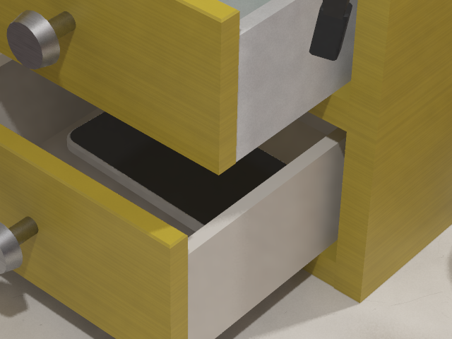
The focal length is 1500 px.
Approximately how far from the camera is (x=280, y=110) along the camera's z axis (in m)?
0.71

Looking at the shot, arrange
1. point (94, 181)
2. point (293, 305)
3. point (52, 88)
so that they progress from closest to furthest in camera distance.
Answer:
point (94, 181) < point (293, 305) < point (52, 88)

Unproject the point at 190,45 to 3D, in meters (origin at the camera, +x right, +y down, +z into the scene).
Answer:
(-0.015, -0.054, 0.653)

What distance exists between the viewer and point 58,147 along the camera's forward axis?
867 mm

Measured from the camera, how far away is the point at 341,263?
0.80 m

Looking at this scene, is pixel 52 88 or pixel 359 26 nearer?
pixel 359 26

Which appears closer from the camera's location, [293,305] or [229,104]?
[229,104]

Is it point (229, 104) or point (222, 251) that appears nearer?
point (229, 104)

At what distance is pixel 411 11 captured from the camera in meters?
0.70

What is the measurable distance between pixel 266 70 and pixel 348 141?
0.274ft

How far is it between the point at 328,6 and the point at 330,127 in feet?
1.56

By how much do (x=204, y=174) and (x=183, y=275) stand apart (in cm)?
14.6

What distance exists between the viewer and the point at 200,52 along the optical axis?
651 mm

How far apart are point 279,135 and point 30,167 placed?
19.9cm

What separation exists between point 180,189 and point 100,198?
12.7 centimetres

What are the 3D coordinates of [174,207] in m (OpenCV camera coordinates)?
(-0.028, 0.021, 0.815)

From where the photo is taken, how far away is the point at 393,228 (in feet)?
2.60

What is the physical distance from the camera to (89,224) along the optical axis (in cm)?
71.5

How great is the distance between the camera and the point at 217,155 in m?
0.68

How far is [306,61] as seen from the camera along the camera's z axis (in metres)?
0.70

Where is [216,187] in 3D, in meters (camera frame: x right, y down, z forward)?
(-0.005, 0.010, 0.828)

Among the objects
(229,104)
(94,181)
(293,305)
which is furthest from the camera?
(293,305)

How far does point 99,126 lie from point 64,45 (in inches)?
6.17
